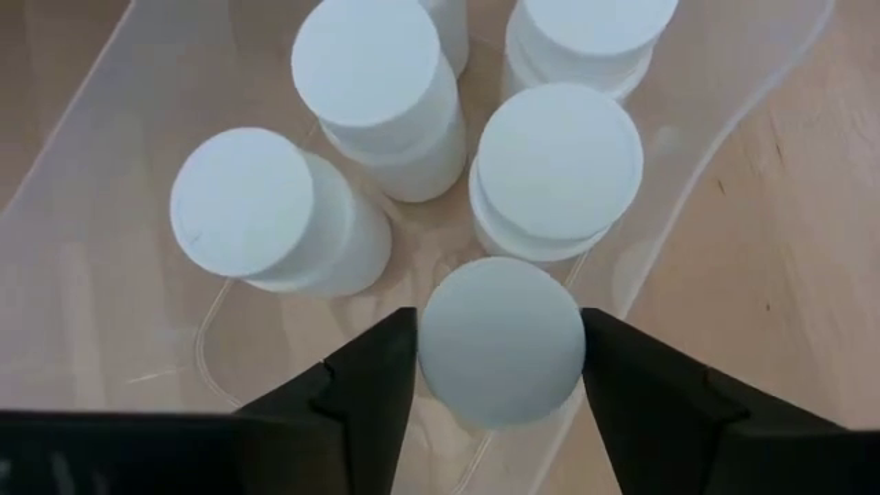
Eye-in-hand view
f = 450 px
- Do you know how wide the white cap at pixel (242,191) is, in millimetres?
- 36 millimeters.
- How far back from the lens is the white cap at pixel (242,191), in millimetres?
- 104 millimeters.
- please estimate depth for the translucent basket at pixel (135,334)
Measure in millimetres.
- 177 millimeters.
